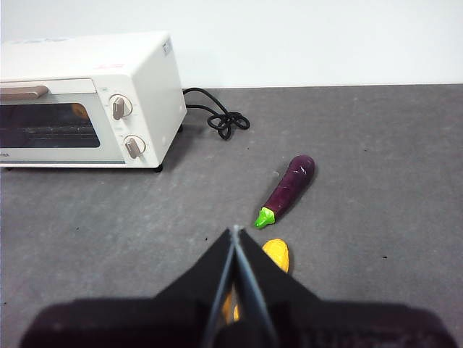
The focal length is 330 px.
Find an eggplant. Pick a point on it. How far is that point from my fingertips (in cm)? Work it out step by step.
Where the fingertips would meet: at (237, 236), depth: about 13.4 cm
Eggplant: at (298, 175), depth: about 52.0 cm
Forward = object depth - fingertip depth = 52.0 - 13.4 = 38.6 cm
Right of the fingertips: about 9.8 cm
Down from the fingertips: about -2.2 cm
Total distance = sqrt(forward^2 + right^2 + down^2) = sqrt(38.6^2 + 9.8^2 + (-2.2)^2) = 39.9 cm
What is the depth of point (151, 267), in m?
0.456
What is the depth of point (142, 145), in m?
0.557
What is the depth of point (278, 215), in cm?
48.9
